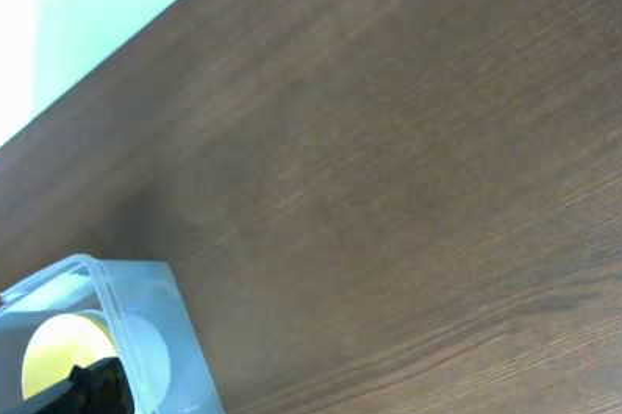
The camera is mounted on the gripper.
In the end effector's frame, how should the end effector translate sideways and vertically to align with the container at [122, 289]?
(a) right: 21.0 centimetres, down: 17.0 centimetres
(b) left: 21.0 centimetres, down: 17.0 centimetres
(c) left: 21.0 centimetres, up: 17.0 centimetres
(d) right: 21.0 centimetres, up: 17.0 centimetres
b
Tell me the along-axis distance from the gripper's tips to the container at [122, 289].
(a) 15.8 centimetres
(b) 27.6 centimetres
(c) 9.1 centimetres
b
